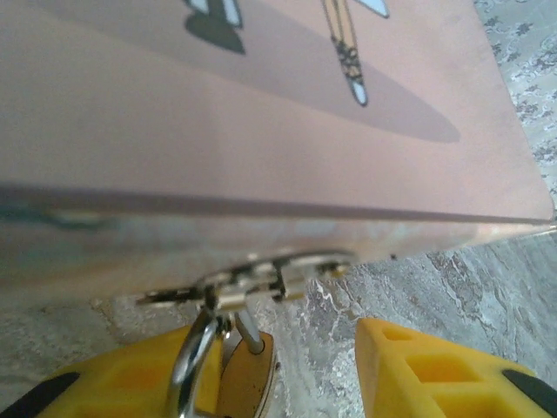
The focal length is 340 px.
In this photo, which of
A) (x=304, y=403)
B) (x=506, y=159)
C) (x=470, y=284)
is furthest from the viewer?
(x=470, y=284)

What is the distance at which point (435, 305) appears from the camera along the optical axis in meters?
0.22

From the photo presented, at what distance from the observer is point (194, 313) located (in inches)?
4.39

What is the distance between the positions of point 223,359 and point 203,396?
3.2cm

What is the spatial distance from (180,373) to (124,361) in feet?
0.05

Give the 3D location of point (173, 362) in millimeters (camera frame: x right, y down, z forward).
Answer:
(-22, 31, 69)

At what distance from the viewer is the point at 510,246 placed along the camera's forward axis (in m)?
0.36

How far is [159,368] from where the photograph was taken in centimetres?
7.0

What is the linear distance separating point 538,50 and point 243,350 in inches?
17.33

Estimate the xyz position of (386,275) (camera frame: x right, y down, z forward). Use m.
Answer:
(0.059, 0.037, 0.192)

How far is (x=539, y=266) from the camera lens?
16.54 inches

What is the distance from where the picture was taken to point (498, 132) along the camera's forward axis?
9.9 centimetres

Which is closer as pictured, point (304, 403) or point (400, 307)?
point (304, 403)

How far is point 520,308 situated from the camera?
328 mm

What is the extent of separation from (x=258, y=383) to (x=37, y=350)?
0.189ft

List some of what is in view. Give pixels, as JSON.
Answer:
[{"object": "pink box", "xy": [261, 139]}, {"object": "padlock", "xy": [249, 383]}]

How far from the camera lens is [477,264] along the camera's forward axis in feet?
0.94

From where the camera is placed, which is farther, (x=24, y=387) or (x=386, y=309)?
(x=386, y=309)
